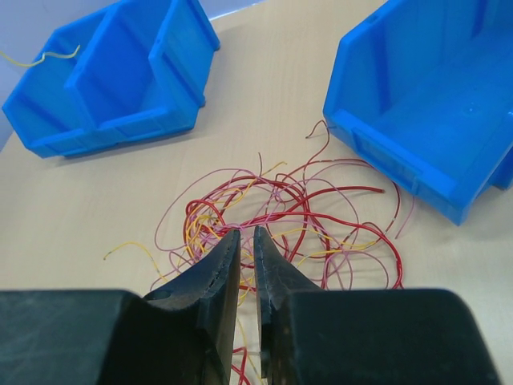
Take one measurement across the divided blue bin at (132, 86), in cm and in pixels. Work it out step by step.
Real span ~ 33.1 cm
Opposite edges: (9, 96), (213, 52)
Span in the image = sqrt((213 - 9)**2 + (96 - 52)**2) = 209 px
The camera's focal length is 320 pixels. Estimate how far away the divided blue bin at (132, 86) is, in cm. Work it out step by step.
Depth = focal length * real span / span in the image = 320 * 33.1 / 209 = 50.7 cm
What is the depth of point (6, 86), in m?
0.748
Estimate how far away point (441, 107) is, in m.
0.322
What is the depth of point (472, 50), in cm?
34.2
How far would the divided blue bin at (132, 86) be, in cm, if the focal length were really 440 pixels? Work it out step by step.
Depth = focal length * real span / span in the image = 440 * 33.1 / 209 = 69.7 cm
